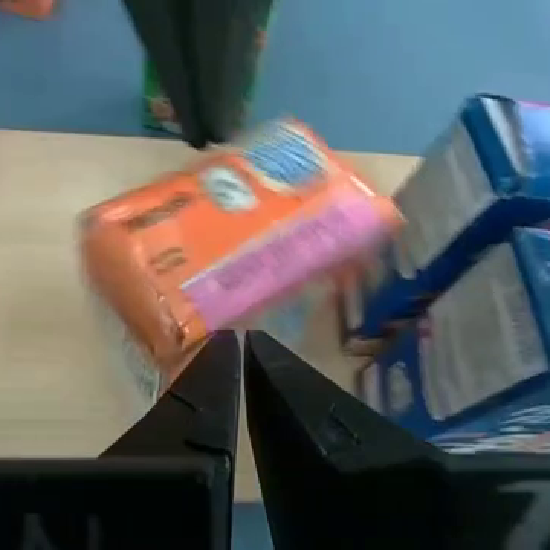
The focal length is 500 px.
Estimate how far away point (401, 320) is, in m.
0.19
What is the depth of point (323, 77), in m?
0.41
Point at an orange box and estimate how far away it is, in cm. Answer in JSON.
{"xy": [203, 243], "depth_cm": 11.2}
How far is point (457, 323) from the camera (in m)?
0.14
